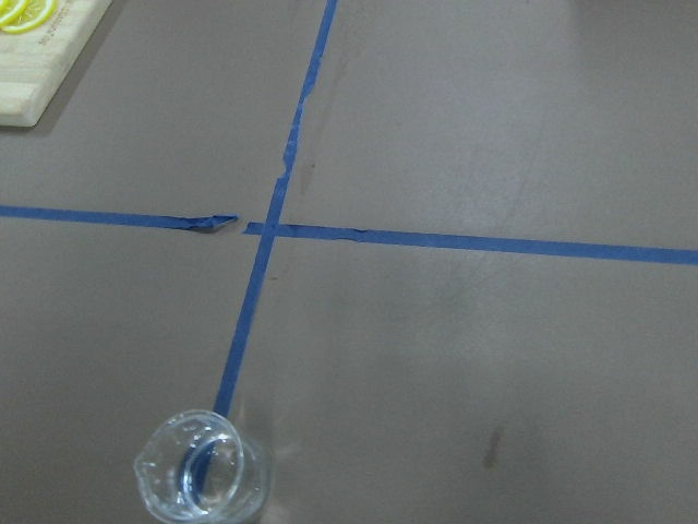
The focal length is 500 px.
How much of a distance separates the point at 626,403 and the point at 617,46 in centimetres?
28.3

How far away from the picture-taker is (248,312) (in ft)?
1.081

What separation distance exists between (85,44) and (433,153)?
36.1 cm

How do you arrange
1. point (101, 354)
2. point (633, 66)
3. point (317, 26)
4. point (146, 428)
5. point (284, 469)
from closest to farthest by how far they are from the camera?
point (284, 469), point (146, 428), point (101, 354), point (633, 66), point (317, 26)

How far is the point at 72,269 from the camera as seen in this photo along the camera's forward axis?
0.363 metres

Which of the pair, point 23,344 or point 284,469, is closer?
point 284,469

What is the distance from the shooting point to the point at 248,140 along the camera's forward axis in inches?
15.77

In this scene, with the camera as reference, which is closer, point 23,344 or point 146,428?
point 146,428

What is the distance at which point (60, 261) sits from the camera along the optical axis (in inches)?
14.50

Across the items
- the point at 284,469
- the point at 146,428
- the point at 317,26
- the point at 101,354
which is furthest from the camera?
the point at 317,26

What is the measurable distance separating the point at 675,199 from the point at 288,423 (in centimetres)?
28.5

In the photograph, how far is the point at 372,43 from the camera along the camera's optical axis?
43.6 centimetres

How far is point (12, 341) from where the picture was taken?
0.342m

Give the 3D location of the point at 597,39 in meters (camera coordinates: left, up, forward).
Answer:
(-0.198, 0.177, 0.404)

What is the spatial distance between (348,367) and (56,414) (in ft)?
0.606

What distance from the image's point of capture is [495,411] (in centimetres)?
28.1

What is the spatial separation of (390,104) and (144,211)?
207mm

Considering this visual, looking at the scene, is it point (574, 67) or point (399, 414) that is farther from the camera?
point (574, 67)

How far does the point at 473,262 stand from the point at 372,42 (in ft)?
0.748

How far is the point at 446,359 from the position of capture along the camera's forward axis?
0.979 ft

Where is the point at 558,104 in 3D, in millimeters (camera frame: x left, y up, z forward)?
(-156, 117, 378)

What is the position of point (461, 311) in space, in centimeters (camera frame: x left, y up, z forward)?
(-6.9, -3.2, 31.1)

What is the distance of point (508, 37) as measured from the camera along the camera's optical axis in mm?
417
